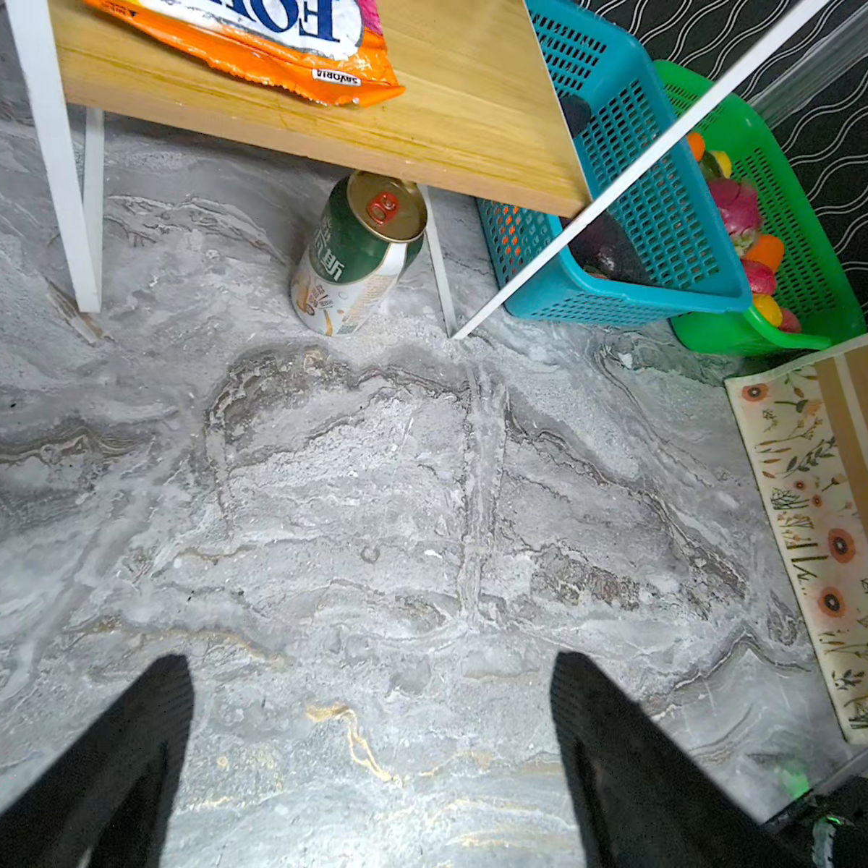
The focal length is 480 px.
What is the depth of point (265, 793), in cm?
26.6
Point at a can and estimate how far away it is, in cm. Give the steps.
Location: (366, 242)
Endpoints: (313, 234), (400, 273)
Size in pixels = √((400 - 313)² + (273 - 234)²) = 95 px
Real size ≈ 6.0 cm
Depth = focal length × real size / size in pixels = 480 × 6.0 / 95 = 30.3 cm
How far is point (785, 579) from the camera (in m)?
0.525
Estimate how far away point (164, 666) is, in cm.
8.8
